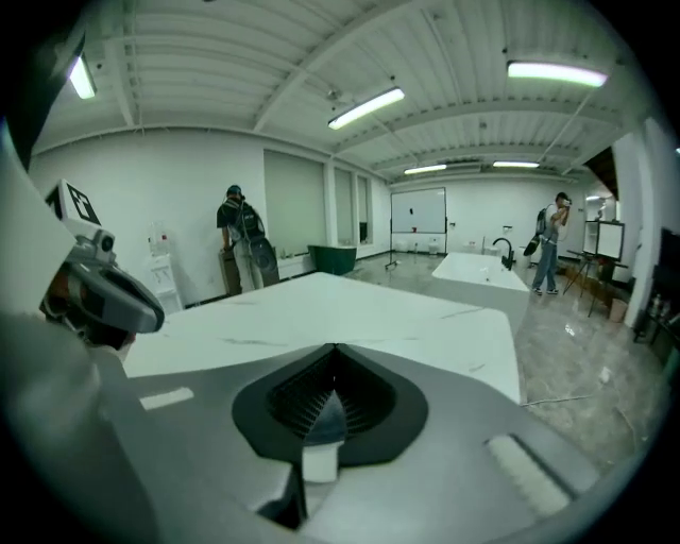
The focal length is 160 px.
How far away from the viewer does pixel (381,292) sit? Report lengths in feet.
1.6
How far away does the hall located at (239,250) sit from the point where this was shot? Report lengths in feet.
5.9
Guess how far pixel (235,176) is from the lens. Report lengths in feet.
7.3
